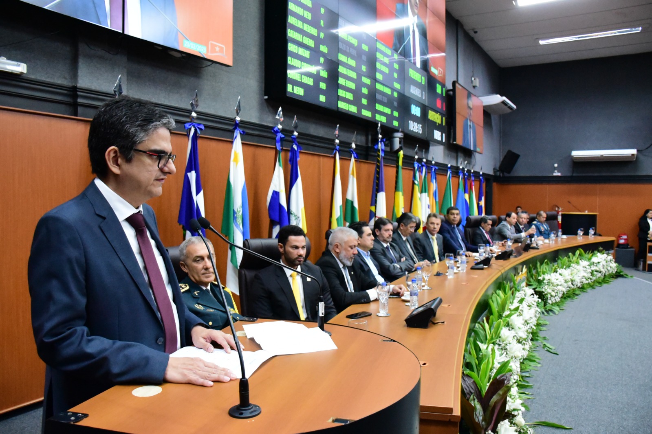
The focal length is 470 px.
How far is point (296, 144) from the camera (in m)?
4.49
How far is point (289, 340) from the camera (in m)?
1.47
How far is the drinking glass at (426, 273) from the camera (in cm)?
425.2
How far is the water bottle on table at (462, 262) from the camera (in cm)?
432.8
